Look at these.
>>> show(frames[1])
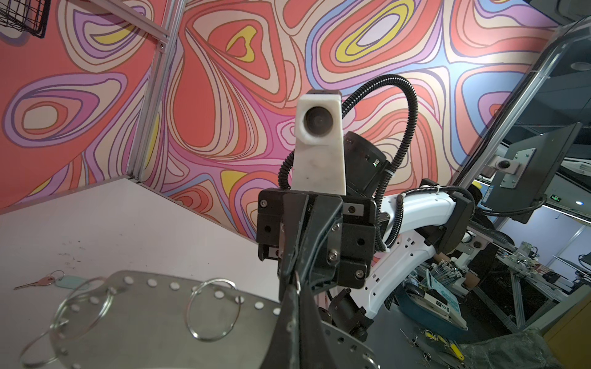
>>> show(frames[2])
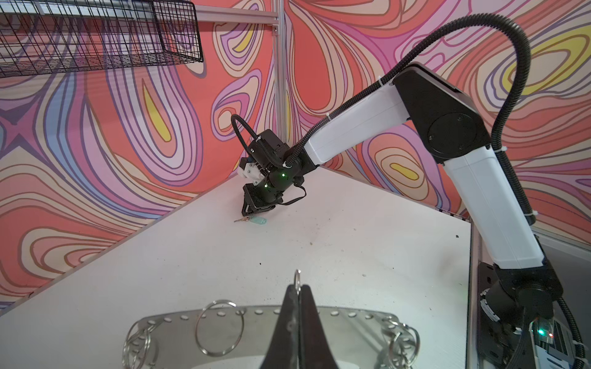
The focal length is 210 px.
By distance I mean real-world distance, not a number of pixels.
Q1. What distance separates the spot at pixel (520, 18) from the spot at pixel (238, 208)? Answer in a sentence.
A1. From the spot at pixel (520, 18) to the spot at pixel (238, 208) it is 761 millimetres.

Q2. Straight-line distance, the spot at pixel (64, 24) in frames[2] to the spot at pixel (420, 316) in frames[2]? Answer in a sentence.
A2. Between the spot at pixel (64, 24) in frames[2] and the spot at pixel (420, 316) in frames[2], the distance is 815 millimetres.

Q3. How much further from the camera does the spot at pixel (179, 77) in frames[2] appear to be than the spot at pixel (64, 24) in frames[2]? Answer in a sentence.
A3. The spot at pixel (179, 77) in frames[2] sits deeper in the scene than the spot at pixel (64, 24) in frames[2], by 184 millimetres.

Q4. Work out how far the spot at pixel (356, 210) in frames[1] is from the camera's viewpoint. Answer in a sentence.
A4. The z-distance from the camera to the spot at pixel (356, 210) in frames[1] is 177 millimetres.

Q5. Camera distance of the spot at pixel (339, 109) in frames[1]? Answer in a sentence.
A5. The distance between the lens and the spot at pixel (339, 109) in frames[1] is 152 millimetres.

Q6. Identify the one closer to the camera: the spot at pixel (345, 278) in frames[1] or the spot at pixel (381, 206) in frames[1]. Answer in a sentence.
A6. Between the spot at pixel (345, 278) in frames[1] and the spot at pixel (381, 206) in frames[1], the one more in the foreground is the spot at pixel (345, 278) in frames[1].

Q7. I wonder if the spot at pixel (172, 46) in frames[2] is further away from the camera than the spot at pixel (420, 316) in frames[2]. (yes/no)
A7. yes

